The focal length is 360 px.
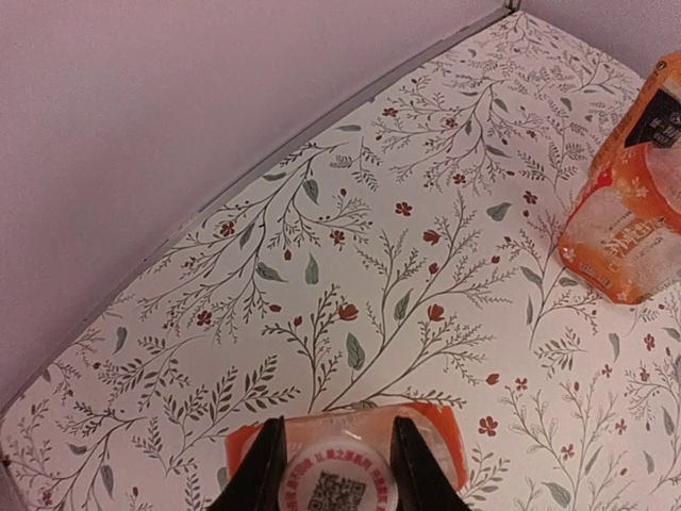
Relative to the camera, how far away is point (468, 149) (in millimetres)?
384

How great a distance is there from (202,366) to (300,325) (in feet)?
0.30

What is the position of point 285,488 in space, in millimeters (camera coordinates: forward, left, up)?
(74, 12, -57)

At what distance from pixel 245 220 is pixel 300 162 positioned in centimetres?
9.0

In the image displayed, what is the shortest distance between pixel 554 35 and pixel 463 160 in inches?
17.88

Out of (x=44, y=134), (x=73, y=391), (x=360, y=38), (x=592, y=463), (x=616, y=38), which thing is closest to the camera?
(x=44, y=134)

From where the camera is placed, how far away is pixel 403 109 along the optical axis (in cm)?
42.1

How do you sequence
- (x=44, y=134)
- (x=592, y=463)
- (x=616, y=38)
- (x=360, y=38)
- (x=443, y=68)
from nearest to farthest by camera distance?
1. (x=44, y=134)
2. (x=592, y=463)
3. (x=360, y=38)
4. (x=443, y=68)
5. (x=616, y=38)

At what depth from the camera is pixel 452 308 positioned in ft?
0.97

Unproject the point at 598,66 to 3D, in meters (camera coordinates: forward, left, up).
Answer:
(0.484, -0.476, 0.336)

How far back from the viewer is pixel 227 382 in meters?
0.28

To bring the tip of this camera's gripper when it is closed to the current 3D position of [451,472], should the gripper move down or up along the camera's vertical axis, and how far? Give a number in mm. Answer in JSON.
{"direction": "down", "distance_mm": 32}

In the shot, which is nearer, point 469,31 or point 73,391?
point 73,391

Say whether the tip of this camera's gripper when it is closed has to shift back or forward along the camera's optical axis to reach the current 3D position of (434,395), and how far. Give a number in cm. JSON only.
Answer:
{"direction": "forward", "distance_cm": 16.9}

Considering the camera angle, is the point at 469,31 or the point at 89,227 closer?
the point at 89,227

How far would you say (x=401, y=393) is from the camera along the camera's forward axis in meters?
0.27

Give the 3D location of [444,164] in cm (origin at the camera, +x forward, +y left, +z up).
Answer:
(37.4, -11.5, 9.4)

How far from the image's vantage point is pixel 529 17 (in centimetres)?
56.8

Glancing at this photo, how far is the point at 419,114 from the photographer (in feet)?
1.36

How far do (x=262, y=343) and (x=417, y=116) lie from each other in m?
0.31

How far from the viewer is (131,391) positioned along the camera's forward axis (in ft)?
0.90

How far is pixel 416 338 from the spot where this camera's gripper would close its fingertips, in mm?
204

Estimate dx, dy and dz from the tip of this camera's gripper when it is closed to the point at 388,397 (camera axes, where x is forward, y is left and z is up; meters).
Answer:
(0.172, -0.040, -0.062)

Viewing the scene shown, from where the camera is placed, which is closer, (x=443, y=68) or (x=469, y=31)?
(x=443, y=68)

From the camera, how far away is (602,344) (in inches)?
10.50

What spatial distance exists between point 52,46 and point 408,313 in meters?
0.34

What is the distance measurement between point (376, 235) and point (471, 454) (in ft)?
0.68
